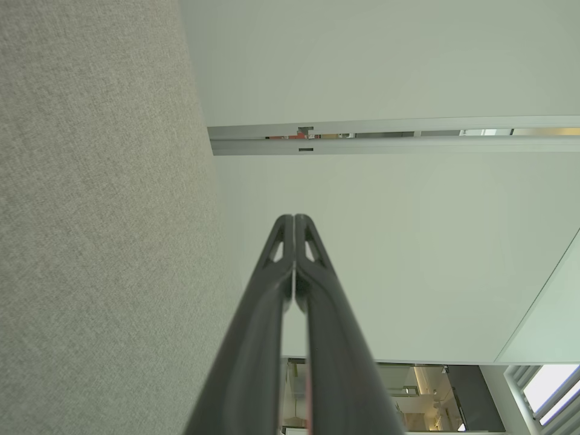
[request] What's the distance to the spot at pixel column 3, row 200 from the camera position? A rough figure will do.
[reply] 0.13 m
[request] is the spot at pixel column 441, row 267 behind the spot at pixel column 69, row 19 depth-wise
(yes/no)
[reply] yes
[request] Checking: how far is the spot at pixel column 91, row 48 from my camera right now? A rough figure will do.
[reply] 0.18 m
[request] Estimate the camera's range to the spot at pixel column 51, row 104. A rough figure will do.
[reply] 0.15 m
